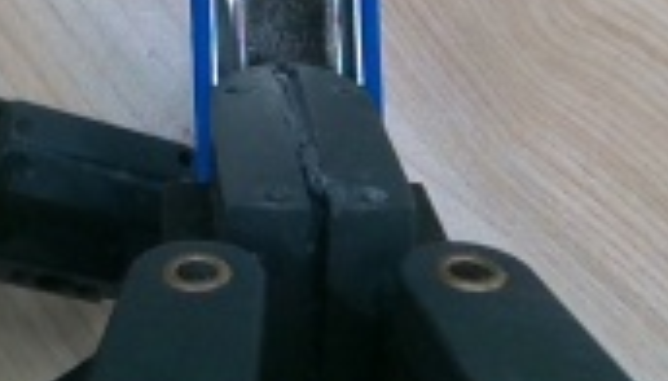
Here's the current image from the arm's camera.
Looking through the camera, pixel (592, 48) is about 7 inches away.
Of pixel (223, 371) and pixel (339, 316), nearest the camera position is pixel (223, 371).
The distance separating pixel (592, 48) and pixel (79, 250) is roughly 5 inches.
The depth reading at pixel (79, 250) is 4 inches.
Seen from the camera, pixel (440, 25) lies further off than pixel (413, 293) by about 4 inches.
